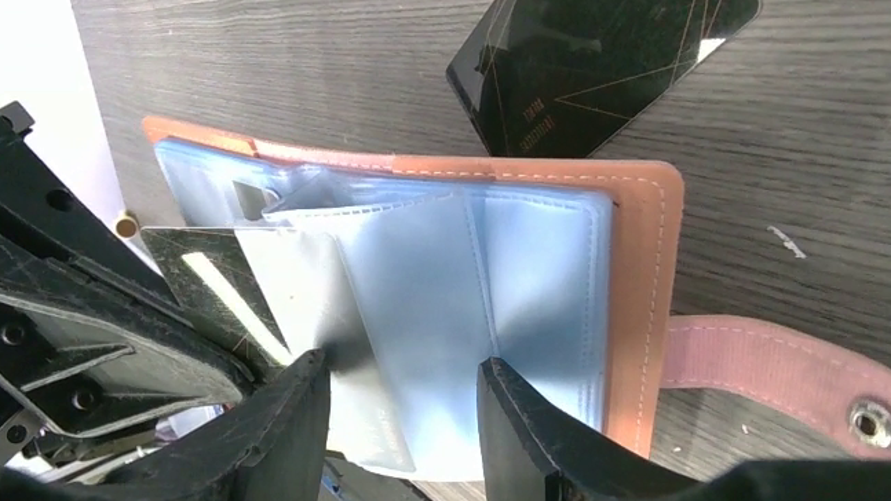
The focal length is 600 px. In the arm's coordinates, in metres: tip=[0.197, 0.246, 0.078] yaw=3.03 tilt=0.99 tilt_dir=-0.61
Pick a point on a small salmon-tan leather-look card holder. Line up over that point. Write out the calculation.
Small salmon-tan leather-look card holder: at (430, 263)
Where the gripper would land: (402, 361)
Gap right in the image ≈ 0.008 m
Gap up in the image ≈ 0.029 m
Image right, in the arm's axes = (cos(yaw), sin(yaw)) = (cos(3.03), sin(3.03)) = (-0.994, 0.111)
Image up, in the arm's axes = (-sin(yaw), cos(yaw)) = (-0.111, -0.994)
Move = gap right × image right + gap up × image up = 0.008 × (-0.994, 0.111) + 0.029 × (-0.111, -0.994) = (-0.011, -0.028) m
New position = tip + move = (0.197, 0.246) + (-0.011, -0.028) = (0.186, 0.218) m
Distance to move = √((-0.011)² + (-0.028)²) = 0.030 m
Lined up before the move (within 0.02 m)? 0.030 ≥ 0.02, so no
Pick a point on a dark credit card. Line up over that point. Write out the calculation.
Dark credit card: at (595, 29)
Where the gripper would land: (402, 361)
Gap right in the image ≈ -0.001 m
Gap up in the image ≈ 0.074 m
Image right, in the arm's axes = (cos(yaw), sin(yaw)) = (cos(3.03), sin(3.03)) = (-0.994, 0.111)
Image up, in the arm's axes = (-sin(yaw), cos(yaw)) = (-0.111, -0.994)
Move = gap right × image right + gap up × image up = -0.001 × (-0.994, 0.111) + 0.074 × (-0.111, -0.994) = (-0.007, -0.074) m
New position = tip + move = (0.197, 0.246) + (-0.007, -0.074) = (0.190, 0.172) m
Distance to move = √((-0.007)² + (-0.074)²) = 0.074 m
Lined up before the move (within 0.02 m)? 0.074 ≥ 0.02, so no
